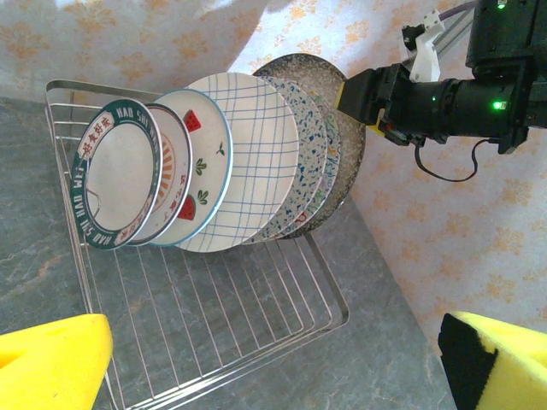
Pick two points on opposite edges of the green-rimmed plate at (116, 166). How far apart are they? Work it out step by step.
True size: about 17.8 cm
Edges: (106, 248), (125, 99)
Size in the image = sqrt((125 - 106)^2 + (248 - 99)^2) = 150 px
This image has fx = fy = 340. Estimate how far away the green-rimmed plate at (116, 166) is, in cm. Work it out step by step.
Distance from the camera = focal length * true size / size in the image = 340 * 17.8 / 150 = 40.3 cm
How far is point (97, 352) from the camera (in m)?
0.09
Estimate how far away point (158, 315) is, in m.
0.43
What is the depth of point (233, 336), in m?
0.47
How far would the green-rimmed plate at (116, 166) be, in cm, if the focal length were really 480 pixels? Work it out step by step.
Distance from the camera = focal length * true size / size in the image = 480 * 17.8 / 150 = 57.0 cm
